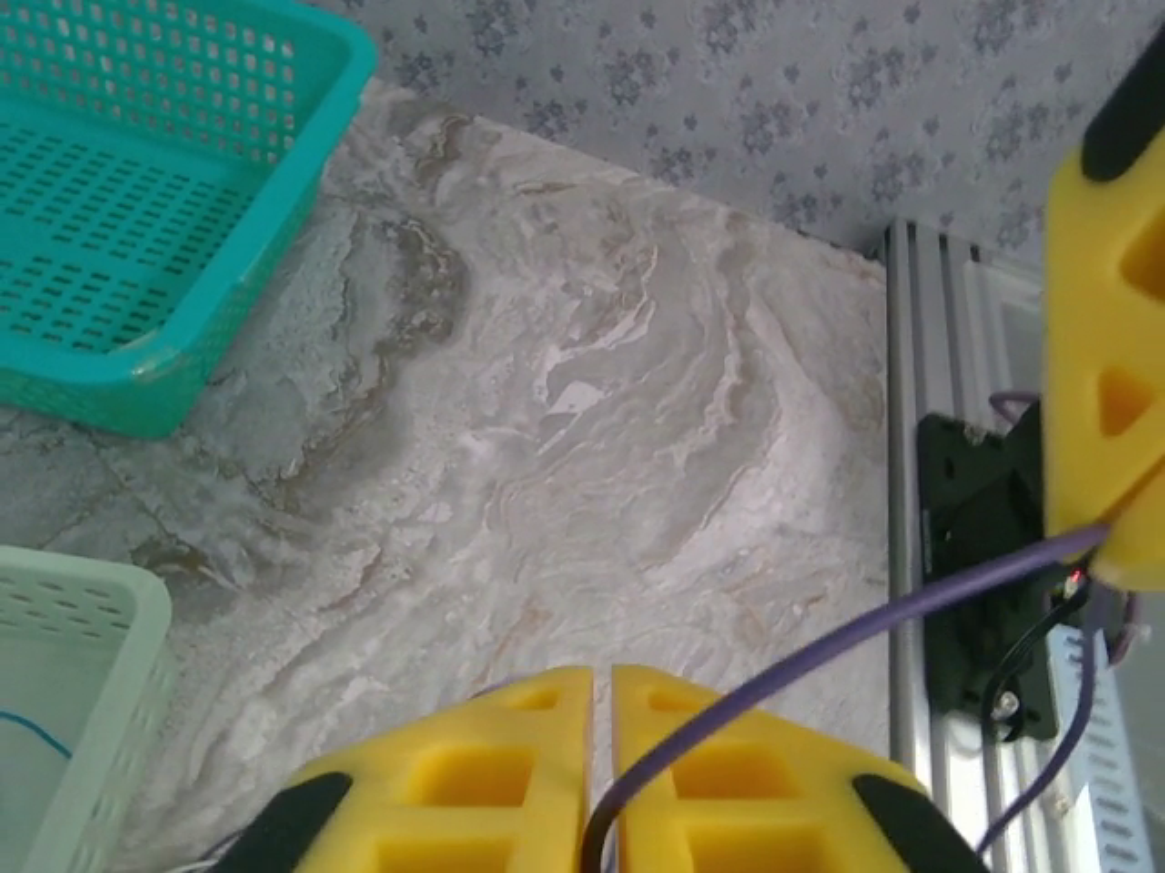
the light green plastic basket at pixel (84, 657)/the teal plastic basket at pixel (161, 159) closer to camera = The light green plastic basket.
